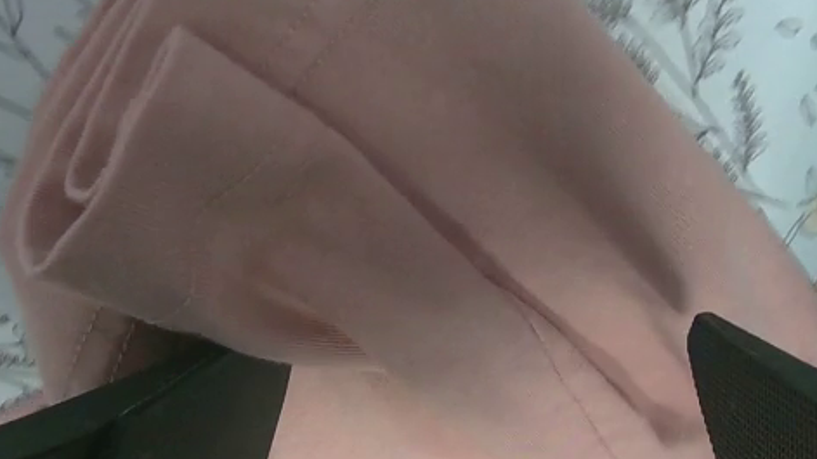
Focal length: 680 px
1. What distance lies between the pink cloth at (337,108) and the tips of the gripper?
2.3 inches
